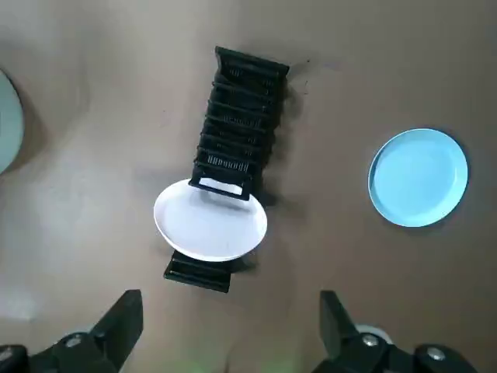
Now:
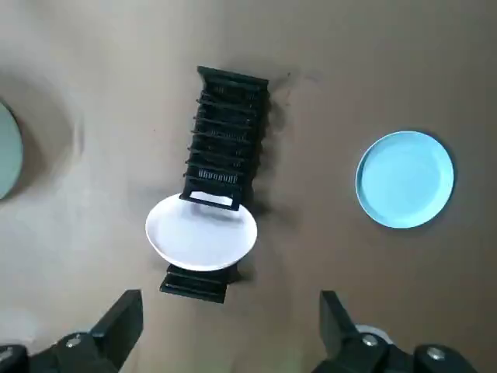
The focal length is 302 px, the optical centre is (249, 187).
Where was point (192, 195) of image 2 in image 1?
[201, 181]
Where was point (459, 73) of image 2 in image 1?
[484, 71]
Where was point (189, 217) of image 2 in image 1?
[198, 204]
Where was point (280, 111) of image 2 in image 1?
[297, 99]
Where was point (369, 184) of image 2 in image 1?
[381, 182]
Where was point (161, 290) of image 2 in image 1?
[164, 276]
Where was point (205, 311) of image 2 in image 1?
[206, 299]
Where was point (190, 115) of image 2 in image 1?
[203, 98]
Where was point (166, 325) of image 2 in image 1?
[166, 312]
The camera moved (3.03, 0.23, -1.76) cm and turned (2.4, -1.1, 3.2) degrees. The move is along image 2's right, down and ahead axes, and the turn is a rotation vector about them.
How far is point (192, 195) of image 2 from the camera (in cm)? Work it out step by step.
Same point in image 1: (201, 181)
Lens distortion: small
With the camera's turn undone = (201, 181) rotated by (-2.4, 1.1, -3.2) degrees = (207, 196)
Disparity in x = 207 - 192 = 15 px
Pixels from centre = 207 - 249 = -42 px
Depth = (focal length · move right - pixels from centre · move ahead) / disparity = (302 · 3.03 - (-42) · (-1.76)) / 15 = (915.06 - 73.92) / 15 = 841.14 / 15 = 56.1 cm
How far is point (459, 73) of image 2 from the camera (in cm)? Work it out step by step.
Same point in image 1: (484, 71)
Lens distortion: small
With the camera's turn undone = (484, 71) rotated by (-2.4, 1.1, -3.2) degrees = (483, 71)
Disparity in x = 483 - 459 = 24 px
Pixels from centre = 483 - 249 = 234 px
Depth = (focal length · move right - pixels from centre · move ahead) / disparity = (302 · 3.03 - 234 · (-1.76)) / 24 = (915.06 - (-411.84)) / 24 = 1326.9 / 24 = 55.3 cm
